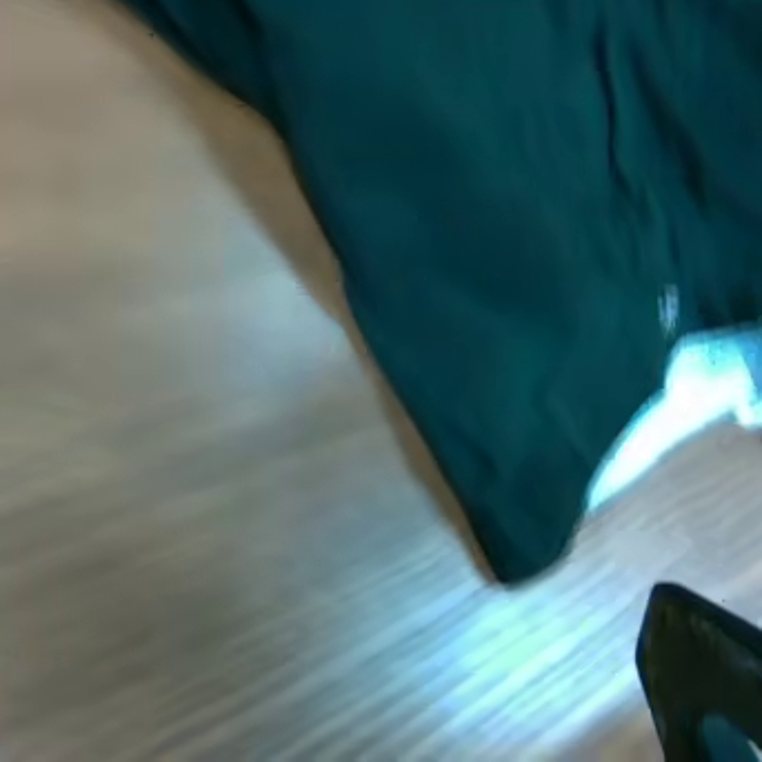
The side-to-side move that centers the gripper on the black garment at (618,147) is 16.6 centimetres to the right.
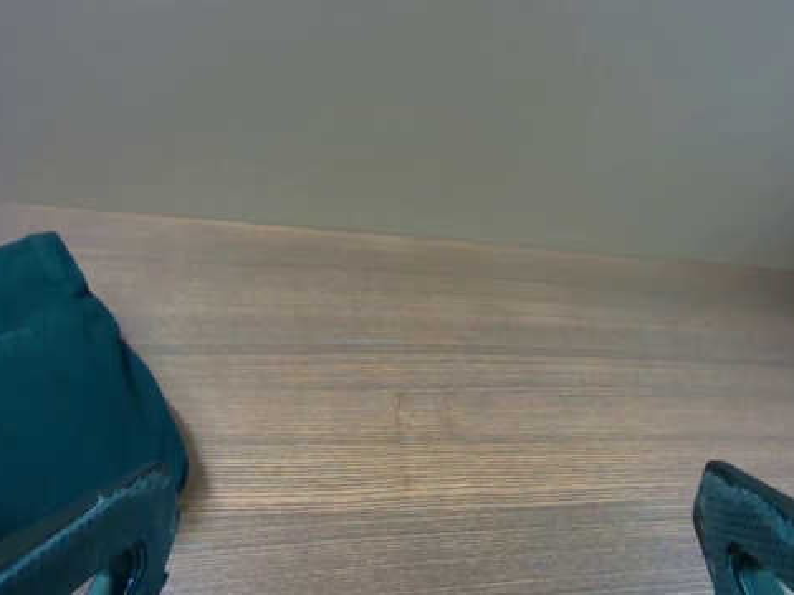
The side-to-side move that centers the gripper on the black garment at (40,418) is 19.3 centimetres to the left.
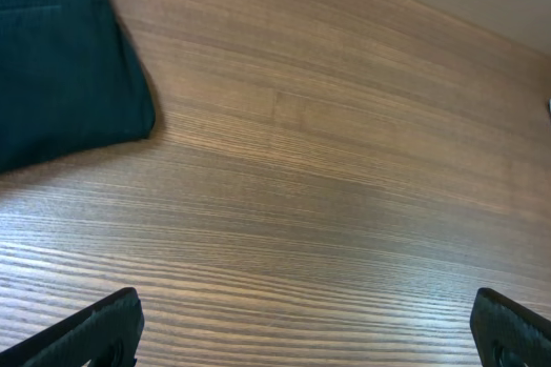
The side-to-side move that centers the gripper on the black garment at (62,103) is 21.0 centimetres to the left.
